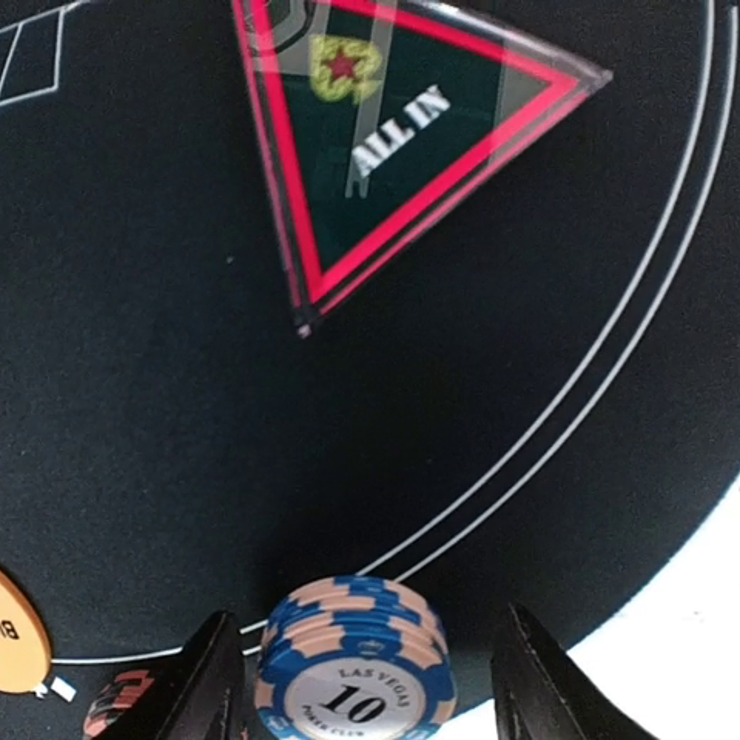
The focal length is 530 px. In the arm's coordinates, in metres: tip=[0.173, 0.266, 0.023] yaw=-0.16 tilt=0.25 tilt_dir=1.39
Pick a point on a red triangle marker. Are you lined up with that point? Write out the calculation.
Red triangle marker: at (392, 107)
Going straight down, the gripper lands at: (369, 635)
Offset right in the picture: about 0.004 m
Offset up in the picture: about 0.095 m
Picture right, in the arm's axes = (cos(yaw), sin(yaw)) = (cos(-0.16), sin(-0.16)) = (0.987, -0.159)
Picture up, in the arm's axes = (-sin(yaw), cos(yaw)) = (0.159, 0.987)
Move = offset right * picture right + offset up * picture up = 0.004 * (0.987, -0.159) + 0.095 * (0.159, 0.987) = (0.019, 0.093) m
Target = tip + move = (0.173, 0.266) + (0.019, 0.093) = (0.192, 0.359) m
Distance to move = sqrt(0.019^2 + 0.093^2) = 0.095 m
Lined up (within 0.02 m)? 0.095 >= 0.02, so no
